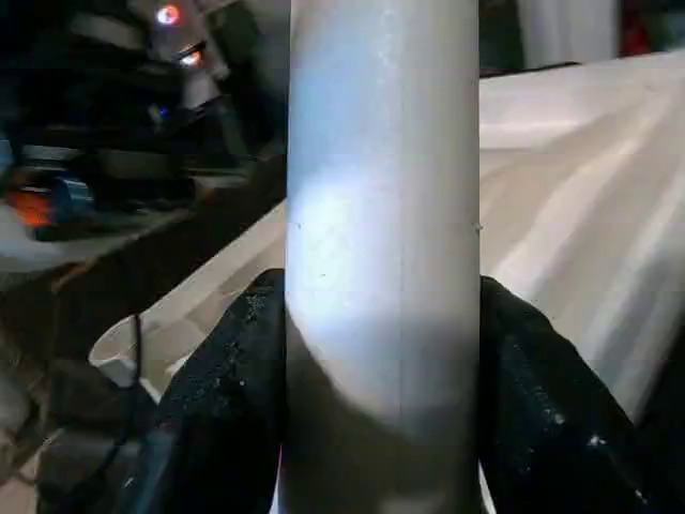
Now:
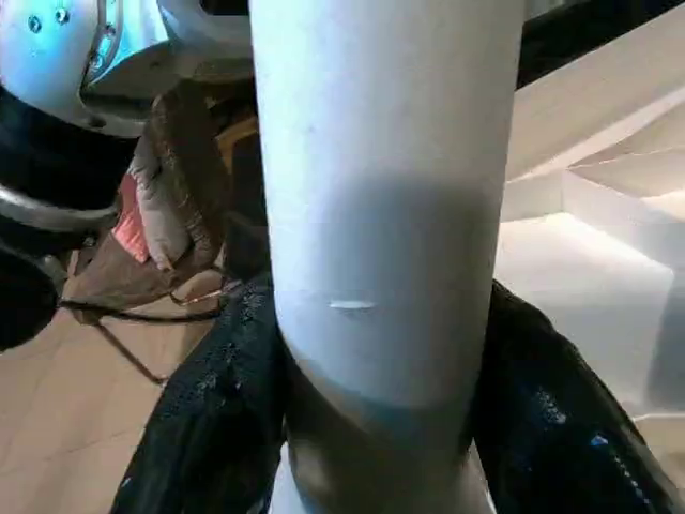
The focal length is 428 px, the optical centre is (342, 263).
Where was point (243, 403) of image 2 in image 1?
on the gripper
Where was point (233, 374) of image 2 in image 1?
on the gripper
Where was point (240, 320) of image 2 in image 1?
on the gripper
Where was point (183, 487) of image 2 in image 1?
on the gripper
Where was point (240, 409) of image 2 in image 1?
on the gripper
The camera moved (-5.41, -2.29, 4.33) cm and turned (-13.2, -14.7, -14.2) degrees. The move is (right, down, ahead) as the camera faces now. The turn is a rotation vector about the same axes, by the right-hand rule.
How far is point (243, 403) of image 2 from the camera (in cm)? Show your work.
In image 1: it moves with the camera, so can't triangulate
Estimated depth ≈ 6.6 cm
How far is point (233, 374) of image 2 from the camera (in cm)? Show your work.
In image 1: it moves with the camera, so can't triangulate
Estimated depth ≈ 6.8 cm
